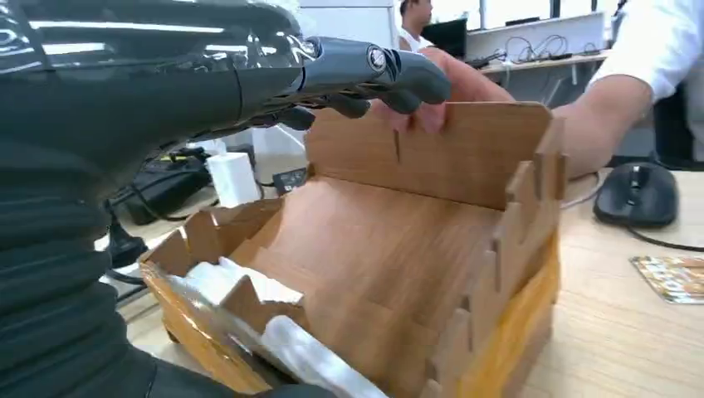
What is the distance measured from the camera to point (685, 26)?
1.434 ft

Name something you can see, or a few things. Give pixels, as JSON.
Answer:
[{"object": "cards", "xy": [271, 288]}]

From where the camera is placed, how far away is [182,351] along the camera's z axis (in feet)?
0.78
